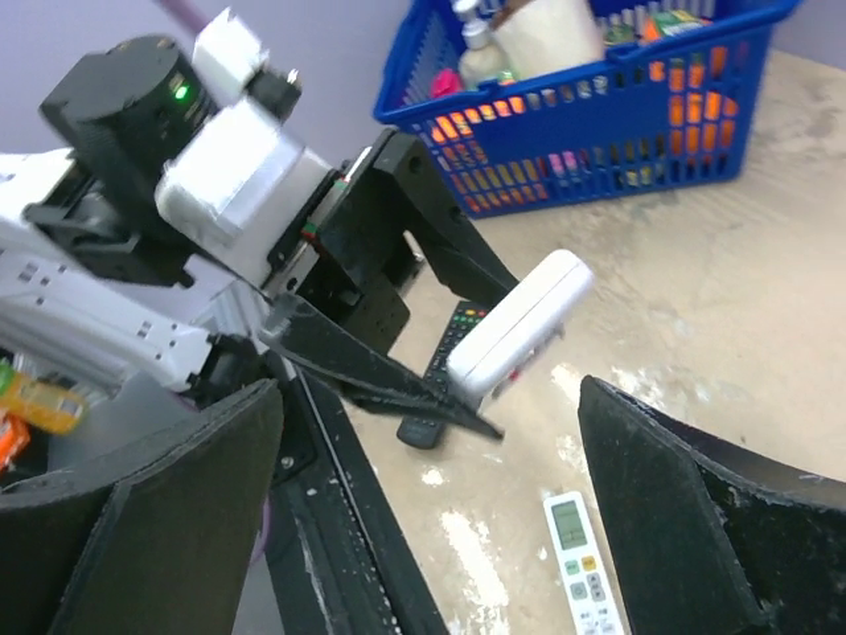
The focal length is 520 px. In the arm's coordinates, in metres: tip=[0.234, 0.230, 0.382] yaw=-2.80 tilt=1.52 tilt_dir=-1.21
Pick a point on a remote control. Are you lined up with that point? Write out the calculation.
Remote control: at (595, 611)
Spot straight below the gripper: (616, 591)
Error right in the image ≈ -0.016 m
Error up in the image ≈ -0.015 m
Image right, in the arm's axes = (cos(yaw), sin(yaw)) = (cos(-2.80), sin(-2.80)) = (-0.942, -0.335)
Image up, in the arm's axes = (-sin(yaw), cos(yaw)) = (0.335, -0.942)
Move = error right · image right + error up · image up = -0.016 · (-0.942, -0.335) + (-0.015) · (0.335, -0.942) = (0.010, 0.019) m
New position = tip + move = (0.234, 0.230) + (0.010, 0.019) = (0.244, 0.249) m
Distance to move = √(0.010² + 0.019²) = 0.021 m
Lined up (within 0.02 m)? 0.021 ≥ 0.02, so no
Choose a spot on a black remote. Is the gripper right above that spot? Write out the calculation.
Black remote: at (418, 433)
Spot straight below the gripper: (616, 591)
Error right in the image ≈ -0.165 m
Error up in the image ≈ 0.157 m
Image right, in the arm's axes = (cos(yaw), sin(yaw)) = (cos(-2.80), sin(-2.80)) = (-0.942, -0.335)
Image up, in the arm's axes = (-sin(yaw), cos(yaw)) = (0.335, -0.942)
Move = error right · image right + error up · image up = -0.165 · (-0.942, -0.335) + 0.157 · (0.335, -0.942) = (0.208, -0.093) m
New position = tip + move = (0.234, 0.230) + (0.208, -0.093) = (0.442, 0.137) m
Distance to move = √(0.208² + (-0.093)²) = 0.228 m
Lined up (within 0.02 m)? 0.228 ≥ 0.02, so no
